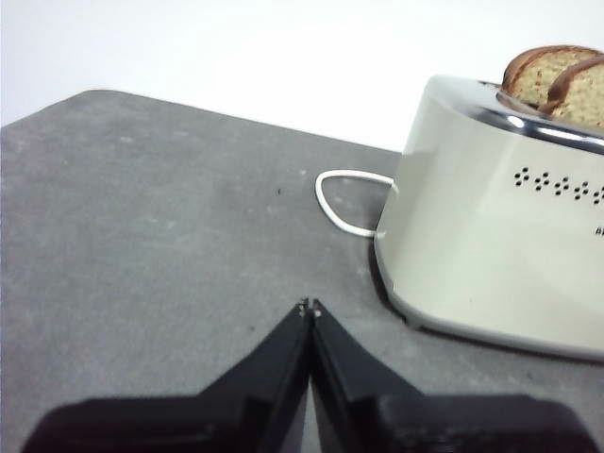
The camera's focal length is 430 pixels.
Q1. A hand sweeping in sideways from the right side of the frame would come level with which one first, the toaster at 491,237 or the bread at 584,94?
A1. the bread

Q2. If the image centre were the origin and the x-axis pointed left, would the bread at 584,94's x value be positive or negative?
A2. negative

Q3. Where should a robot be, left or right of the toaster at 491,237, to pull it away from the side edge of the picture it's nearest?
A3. left

